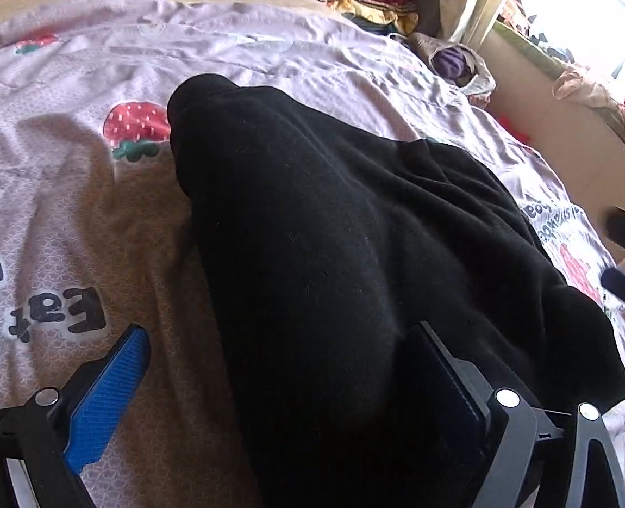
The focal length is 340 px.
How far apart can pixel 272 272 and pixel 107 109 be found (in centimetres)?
19.7

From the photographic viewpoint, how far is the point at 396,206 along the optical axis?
159mm

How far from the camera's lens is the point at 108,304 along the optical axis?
0.400ft

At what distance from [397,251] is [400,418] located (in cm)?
6.9

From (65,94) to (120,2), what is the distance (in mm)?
237

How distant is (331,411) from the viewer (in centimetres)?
9.0

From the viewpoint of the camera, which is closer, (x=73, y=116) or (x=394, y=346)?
(x=394, y=346)

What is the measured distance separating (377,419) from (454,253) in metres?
0.091

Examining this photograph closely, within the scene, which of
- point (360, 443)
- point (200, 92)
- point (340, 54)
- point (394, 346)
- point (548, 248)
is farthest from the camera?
point (340, 54)

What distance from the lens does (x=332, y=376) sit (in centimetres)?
9.4

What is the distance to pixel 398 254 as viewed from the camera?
137 millimetres

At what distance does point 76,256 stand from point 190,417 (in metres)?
0.091

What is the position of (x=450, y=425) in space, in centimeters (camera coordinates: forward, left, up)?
(8.1, -4.1, -4.9)

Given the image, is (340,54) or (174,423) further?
(340,54)

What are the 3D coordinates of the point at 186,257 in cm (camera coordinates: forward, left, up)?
(14.9, 5.9, -0.2)

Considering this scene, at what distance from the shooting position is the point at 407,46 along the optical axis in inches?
49.93

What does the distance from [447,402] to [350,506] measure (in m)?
0.043

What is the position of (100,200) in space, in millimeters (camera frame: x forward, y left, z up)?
(151, 113, 28)

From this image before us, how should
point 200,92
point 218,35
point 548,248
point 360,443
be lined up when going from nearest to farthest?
1. point 360,443
2. point 200,92
3. point 548,248
4. point 218,35

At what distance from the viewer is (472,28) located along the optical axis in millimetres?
1280

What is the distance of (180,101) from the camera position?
6.50 inches

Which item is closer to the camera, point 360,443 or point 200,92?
point 360,443

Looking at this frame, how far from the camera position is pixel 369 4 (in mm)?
1236
